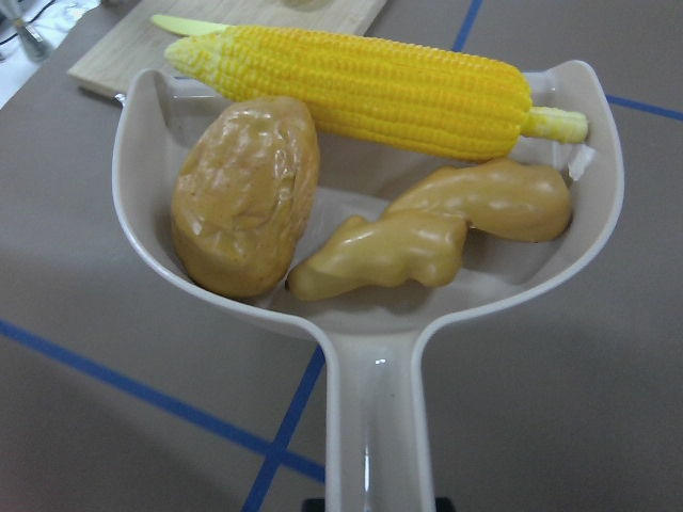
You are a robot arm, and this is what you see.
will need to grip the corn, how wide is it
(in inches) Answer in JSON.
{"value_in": 1.6}
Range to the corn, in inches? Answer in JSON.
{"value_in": 7.8}
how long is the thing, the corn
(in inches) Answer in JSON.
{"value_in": 7.1}
